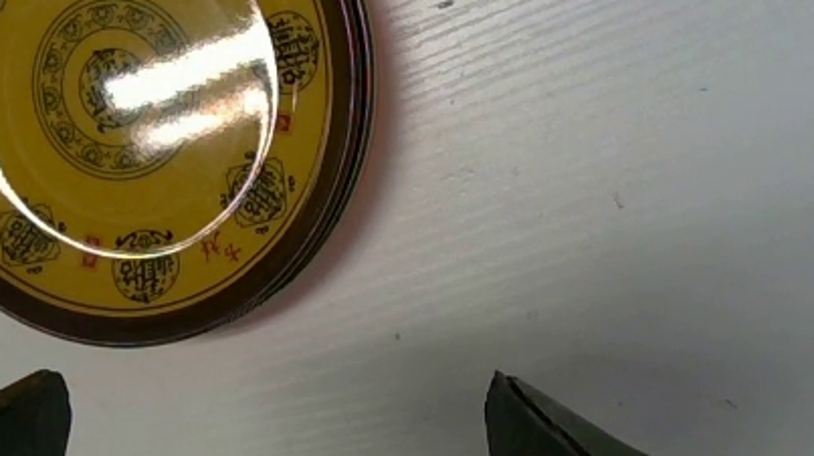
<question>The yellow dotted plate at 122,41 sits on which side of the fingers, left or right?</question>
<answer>left</answer>
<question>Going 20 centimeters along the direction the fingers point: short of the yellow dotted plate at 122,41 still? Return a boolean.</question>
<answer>false</answer>
